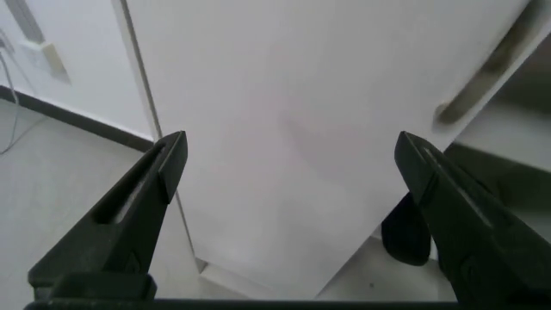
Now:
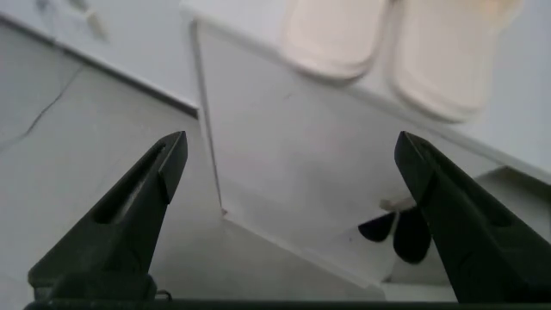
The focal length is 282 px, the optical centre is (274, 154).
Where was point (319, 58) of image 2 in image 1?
out of view
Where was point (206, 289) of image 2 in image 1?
out of view
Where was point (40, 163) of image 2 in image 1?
out of view
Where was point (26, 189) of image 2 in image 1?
out of view
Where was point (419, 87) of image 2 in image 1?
out of view
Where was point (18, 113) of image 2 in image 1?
out of view
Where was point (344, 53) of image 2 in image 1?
out of view
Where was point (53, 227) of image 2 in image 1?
out of view
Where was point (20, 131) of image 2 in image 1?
out of view
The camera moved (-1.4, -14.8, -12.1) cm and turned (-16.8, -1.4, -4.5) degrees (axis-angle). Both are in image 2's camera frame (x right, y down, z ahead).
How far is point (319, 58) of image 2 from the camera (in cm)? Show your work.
Match in image 1: out of view, so can't triangulate
Depth ~ 19.4 cm
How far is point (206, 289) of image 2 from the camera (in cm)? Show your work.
Match in image 1: out of view, so can't triangulate
Depth ~ 74.7 cm
